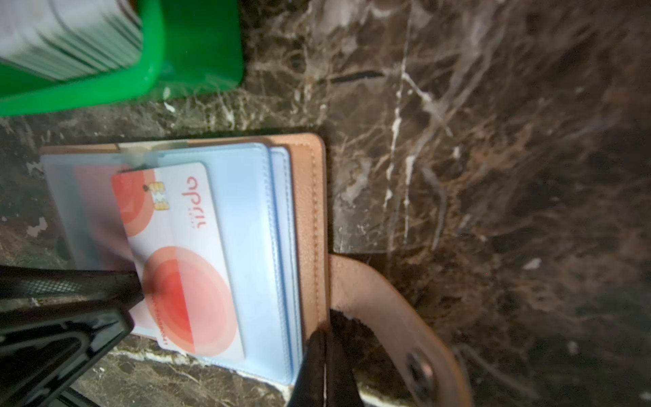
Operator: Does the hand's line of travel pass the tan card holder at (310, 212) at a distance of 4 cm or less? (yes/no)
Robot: no
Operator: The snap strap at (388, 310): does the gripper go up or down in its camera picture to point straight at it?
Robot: Shift up, then it points at the snap strap at (388, 310).
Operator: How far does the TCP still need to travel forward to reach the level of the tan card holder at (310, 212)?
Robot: Estimated 0.9 cm.
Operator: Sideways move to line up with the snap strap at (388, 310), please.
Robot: I'd say 2.2 cm right.
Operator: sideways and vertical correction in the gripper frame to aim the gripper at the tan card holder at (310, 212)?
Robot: Aligning the claw with the tan card holder at (310, 212) in the tool frame takes 0.5 cm left and 5.1 cm up.
